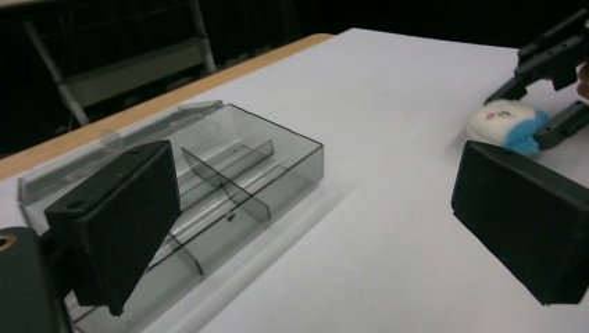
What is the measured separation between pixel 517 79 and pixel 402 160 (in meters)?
0.125

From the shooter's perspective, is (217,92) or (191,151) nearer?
(191,151)

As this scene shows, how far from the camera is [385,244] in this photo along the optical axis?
208mm

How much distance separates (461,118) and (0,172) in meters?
0.530

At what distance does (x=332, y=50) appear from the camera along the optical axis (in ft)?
1.794

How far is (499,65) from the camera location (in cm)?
42.8

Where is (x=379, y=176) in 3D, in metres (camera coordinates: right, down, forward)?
(0.075, 0.009, 0.265)

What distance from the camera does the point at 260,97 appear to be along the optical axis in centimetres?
41.6

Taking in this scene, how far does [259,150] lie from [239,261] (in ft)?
0.335

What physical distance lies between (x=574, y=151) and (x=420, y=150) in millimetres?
131

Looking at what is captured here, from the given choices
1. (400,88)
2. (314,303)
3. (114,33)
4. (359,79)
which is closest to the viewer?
(314,303)

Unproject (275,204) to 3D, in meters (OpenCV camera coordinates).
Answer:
(-0.014, 0.028, 0.221)

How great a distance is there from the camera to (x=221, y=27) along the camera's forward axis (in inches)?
89.82

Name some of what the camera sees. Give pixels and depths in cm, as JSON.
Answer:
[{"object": "plush toy", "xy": [504, 124], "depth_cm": 23.9}]

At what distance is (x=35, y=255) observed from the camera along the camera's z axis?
0.173 ft

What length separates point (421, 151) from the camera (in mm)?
288

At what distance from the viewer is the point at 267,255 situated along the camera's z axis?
21.1 centimetres

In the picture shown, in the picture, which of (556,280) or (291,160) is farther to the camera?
(291,160)
